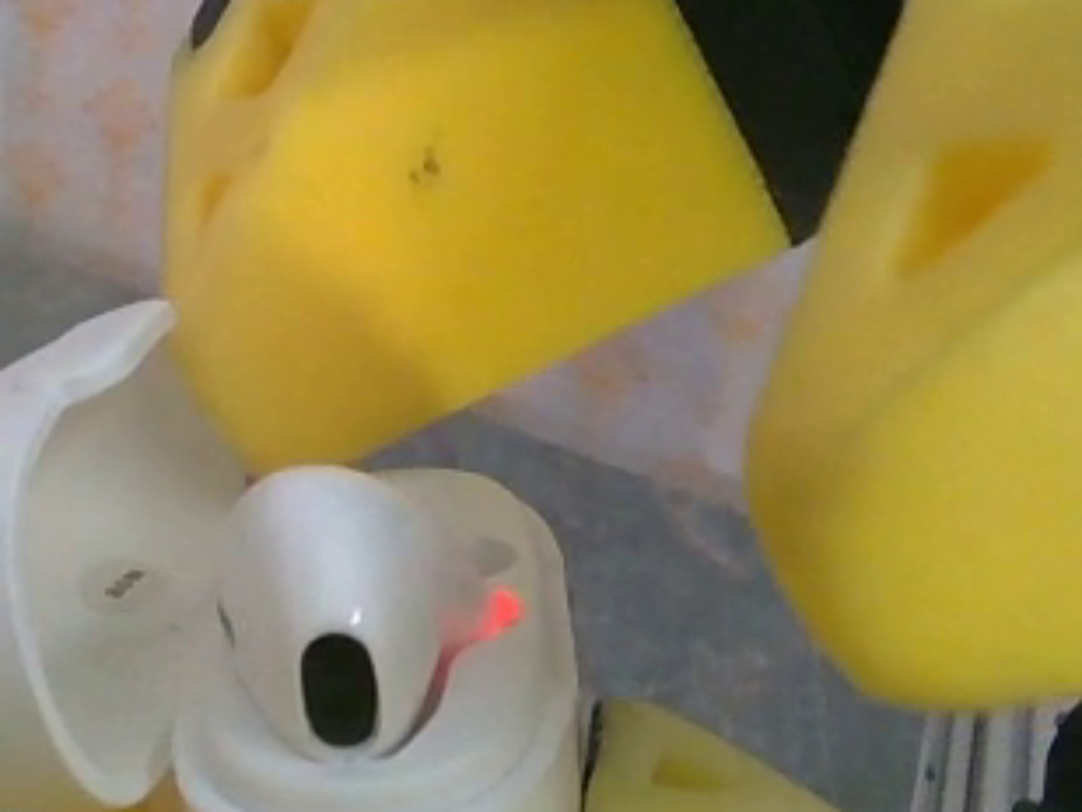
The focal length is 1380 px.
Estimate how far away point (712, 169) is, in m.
0.12
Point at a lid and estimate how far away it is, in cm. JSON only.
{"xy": [22, 565], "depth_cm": 6.5}
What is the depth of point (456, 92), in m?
0.10
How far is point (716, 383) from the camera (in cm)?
80.5
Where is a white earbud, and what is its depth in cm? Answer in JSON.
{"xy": [351, 586], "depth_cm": 6.5}
